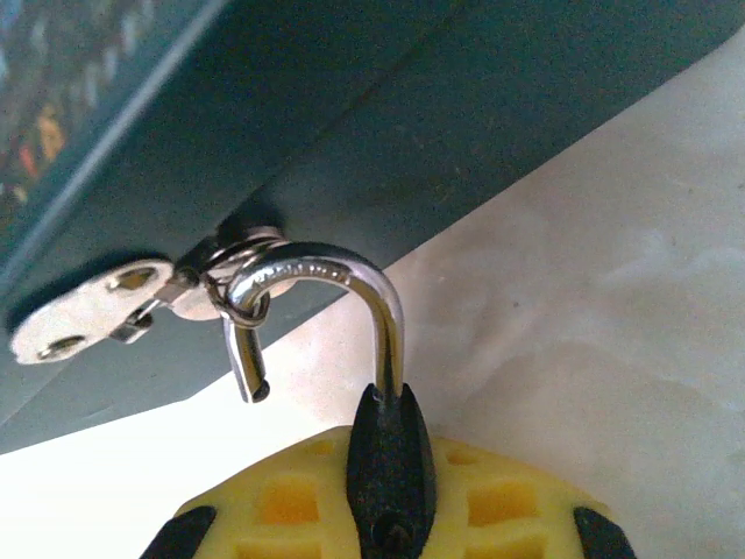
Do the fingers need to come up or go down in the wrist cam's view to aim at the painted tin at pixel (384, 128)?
Up.
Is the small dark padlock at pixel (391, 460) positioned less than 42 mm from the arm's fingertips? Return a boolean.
True
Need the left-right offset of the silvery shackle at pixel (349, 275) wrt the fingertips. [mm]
Left by 4 mm.
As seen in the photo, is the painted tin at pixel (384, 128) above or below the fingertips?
Above.
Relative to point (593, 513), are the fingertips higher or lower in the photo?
Higher.
